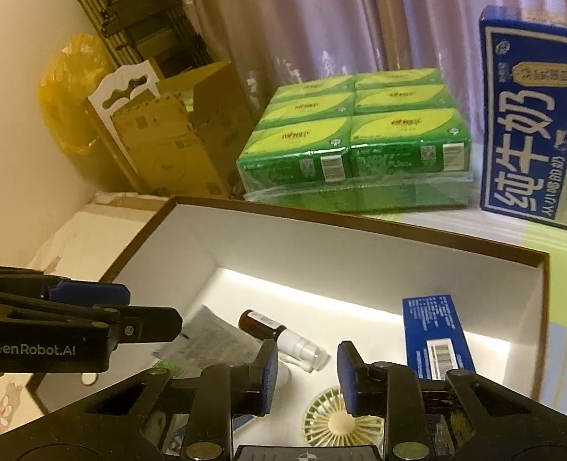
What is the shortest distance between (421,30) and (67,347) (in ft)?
4.44

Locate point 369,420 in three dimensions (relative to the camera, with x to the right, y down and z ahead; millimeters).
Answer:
(60, 134, 220)

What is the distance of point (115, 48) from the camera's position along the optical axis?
4.252ft

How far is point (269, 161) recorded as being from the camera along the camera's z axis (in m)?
0.40

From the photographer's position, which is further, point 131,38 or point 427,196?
point 131,38

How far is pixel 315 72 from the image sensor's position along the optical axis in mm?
1470

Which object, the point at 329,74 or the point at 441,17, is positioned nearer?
the point at 441,17

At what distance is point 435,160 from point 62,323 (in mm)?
356

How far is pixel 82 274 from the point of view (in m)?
1.07

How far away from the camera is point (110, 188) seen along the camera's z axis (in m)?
1.48

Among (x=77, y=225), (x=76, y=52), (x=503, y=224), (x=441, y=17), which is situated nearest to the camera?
(x=503, y=224)

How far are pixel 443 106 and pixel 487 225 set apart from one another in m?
0.15

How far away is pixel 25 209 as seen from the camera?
1.24 meters

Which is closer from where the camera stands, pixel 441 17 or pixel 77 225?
pixel 441 17

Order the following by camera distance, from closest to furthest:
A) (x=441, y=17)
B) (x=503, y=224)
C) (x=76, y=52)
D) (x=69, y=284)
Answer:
(x=69, y=284)
(x=503, y=224)
(x=441, y=17)
(x=76, y=52)

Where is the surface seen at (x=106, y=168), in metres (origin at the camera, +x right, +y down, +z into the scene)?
(-0.756, -0.275, 1.363)

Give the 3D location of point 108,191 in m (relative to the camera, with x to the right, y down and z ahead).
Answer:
(-0.815, -0.194, 1.498)

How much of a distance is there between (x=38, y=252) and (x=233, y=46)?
4.327ft

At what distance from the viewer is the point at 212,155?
1064 mm

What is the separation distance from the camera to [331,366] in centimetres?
29.8

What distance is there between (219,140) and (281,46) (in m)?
0.68

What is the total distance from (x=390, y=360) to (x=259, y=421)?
12.8 centimetres

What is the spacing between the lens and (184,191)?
3.982ft
